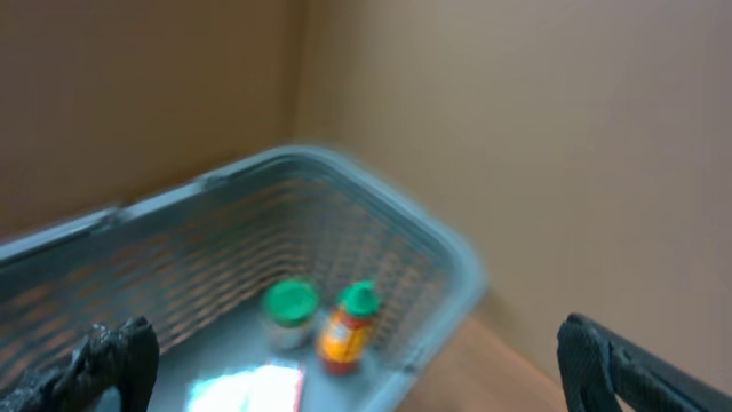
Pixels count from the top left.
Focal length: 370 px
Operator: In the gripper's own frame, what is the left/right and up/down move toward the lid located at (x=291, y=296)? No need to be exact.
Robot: Left 10 centimeters; down 27 centimeters.
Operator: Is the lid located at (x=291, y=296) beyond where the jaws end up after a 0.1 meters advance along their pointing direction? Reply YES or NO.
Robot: YES.
